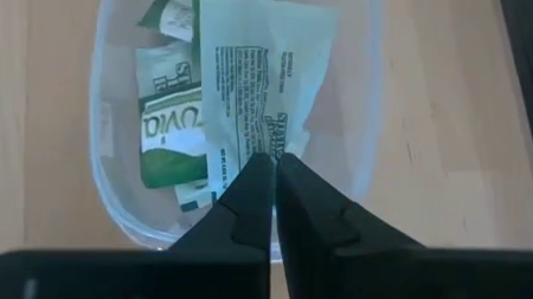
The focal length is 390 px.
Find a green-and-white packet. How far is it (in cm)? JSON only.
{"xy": [173, 143], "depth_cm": 15.2}
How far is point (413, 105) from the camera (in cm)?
18.5
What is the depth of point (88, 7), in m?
0.171
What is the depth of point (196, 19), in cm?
15.7
